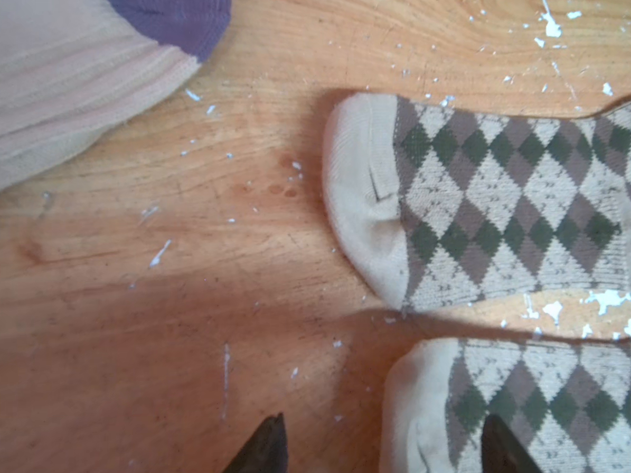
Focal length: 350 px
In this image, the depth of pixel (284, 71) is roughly 14 centimetres.
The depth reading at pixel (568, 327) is 14 centimetres.
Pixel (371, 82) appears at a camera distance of 15 centimetres.
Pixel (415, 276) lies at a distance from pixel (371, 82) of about 8 centimetres.
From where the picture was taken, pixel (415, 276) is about 12 centimetres away.
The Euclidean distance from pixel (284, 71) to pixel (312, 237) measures 6 centimetres.
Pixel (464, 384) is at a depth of 13 centimetres.
